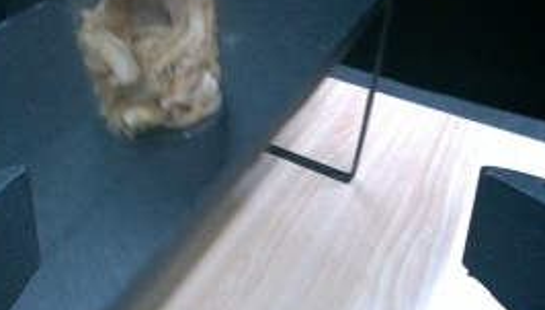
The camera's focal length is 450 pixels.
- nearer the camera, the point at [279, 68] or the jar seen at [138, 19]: the jar seen at [138, 19]
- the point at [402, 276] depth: 16.0 in
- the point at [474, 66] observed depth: 53.0 in
